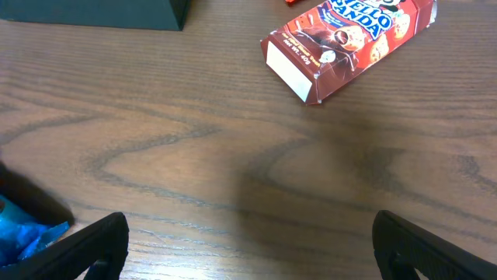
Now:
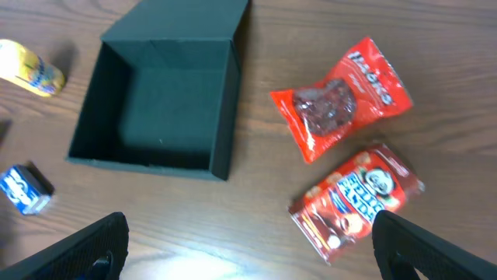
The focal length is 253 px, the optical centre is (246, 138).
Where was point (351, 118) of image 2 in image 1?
out of view
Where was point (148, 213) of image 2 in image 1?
[64, 69]
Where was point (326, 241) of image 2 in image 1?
[317, 58]
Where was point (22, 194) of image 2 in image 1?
out of view
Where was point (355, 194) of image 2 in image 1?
[352, 10]
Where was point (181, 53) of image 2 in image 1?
out of view
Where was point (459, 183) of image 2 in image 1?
[473, 29]
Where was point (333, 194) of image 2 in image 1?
[324, 10]
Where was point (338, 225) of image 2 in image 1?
[333, 39]
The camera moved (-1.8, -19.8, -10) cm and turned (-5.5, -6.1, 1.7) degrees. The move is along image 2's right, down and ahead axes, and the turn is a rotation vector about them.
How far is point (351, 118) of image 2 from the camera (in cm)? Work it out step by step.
Match in image 1: out of view, so can't triangulate
Depth by eye ≈ 33.2 cm
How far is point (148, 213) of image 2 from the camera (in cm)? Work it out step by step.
Match in image 1: (64, 69)
Lens distortion: small
Corrected for the turn = (64, 69) rotated by (5.5, 6.1, -1.7) degrees = (95, 53)
Shift in y = 53 - 213 = -160 px
Pixels from centre = 53 - 138 = -85 px
Depth = (focal length · move down - pixels from centre · move ahead) / shift = (253 · (-19.8) - (-85) · (-10)) / (-160) = (-5009.4 - 850) / (-160) = -5859.4 / (-160) = 36.6 cm
